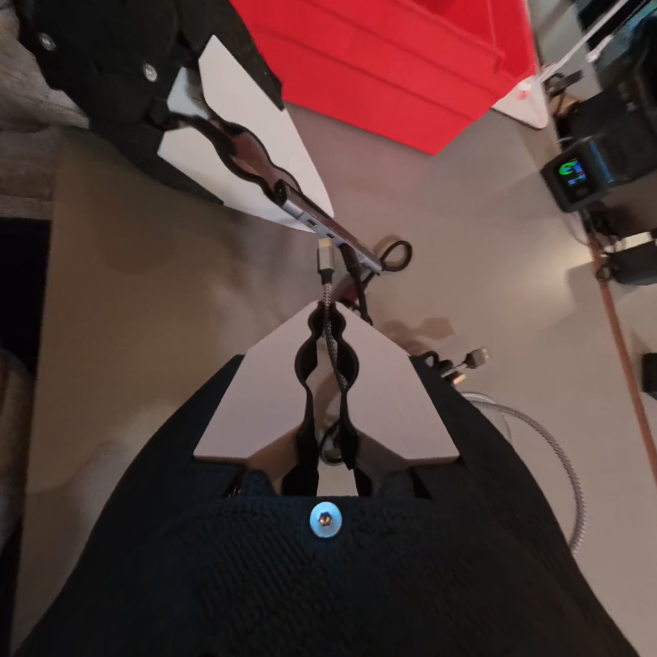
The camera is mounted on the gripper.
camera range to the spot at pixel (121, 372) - 172 millimeters
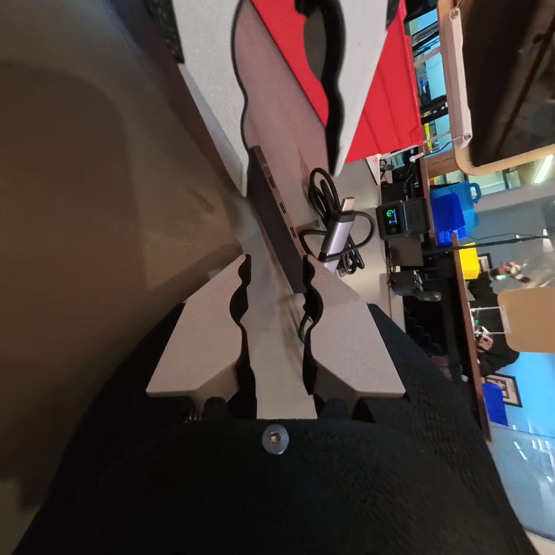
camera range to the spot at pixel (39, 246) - 79 millimeters
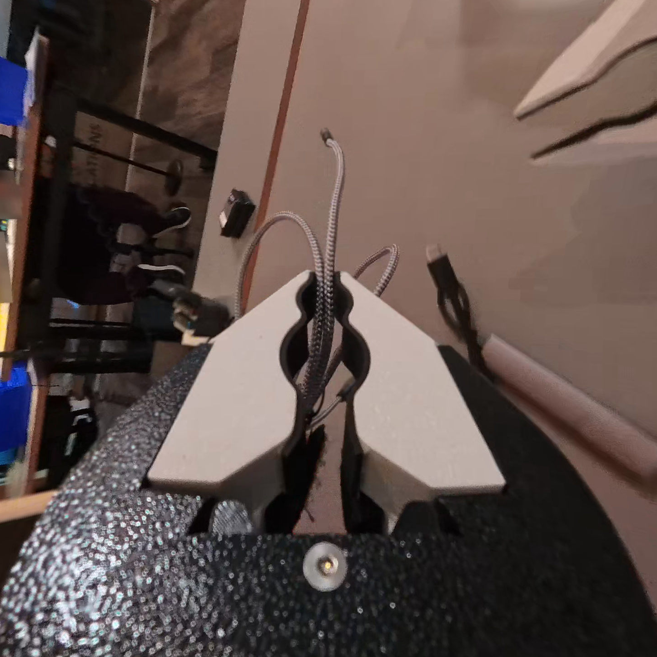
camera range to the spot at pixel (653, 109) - 130 millimeters
